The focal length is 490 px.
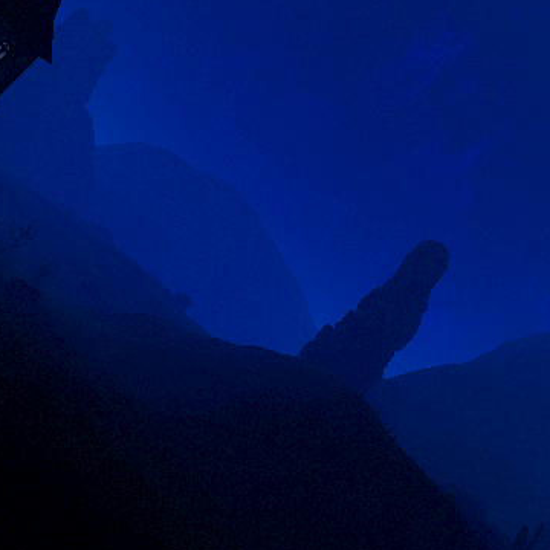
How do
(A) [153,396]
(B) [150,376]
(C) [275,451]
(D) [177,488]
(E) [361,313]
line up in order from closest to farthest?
(D) [177,488]
(C) [275,451]
(A) [153,396]
(B) [150,376]
(E) [361,313]

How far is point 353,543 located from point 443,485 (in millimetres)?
34669

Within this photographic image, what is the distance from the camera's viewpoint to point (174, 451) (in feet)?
115

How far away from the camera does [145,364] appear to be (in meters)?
55.1

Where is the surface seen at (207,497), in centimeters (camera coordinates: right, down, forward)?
(-430, 1371, 3013)

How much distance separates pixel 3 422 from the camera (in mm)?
18490

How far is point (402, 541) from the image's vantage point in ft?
103

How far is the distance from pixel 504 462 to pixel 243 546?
192ft

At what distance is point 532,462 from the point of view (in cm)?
8390

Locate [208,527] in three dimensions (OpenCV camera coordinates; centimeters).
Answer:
(-360, 1335, 2586)

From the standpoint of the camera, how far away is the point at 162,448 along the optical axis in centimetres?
3452

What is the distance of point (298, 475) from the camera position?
112ft

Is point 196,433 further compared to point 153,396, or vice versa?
point 153,396

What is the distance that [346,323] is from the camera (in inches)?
2946

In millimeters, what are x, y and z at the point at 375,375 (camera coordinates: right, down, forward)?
(14225, 14597, 72915)

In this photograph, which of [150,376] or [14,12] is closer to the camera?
[14,12]

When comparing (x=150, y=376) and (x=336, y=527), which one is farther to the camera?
(x=150, y=376)

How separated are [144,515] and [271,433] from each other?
18306mm

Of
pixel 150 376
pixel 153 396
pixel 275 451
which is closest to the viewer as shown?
pixel 275 451

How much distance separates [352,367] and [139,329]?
1206 inches

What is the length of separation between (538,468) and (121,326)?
6914 centimetres

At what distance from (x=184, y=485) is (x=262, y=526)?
5421 mm

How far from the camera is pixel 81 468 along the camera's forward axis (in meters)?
20.3
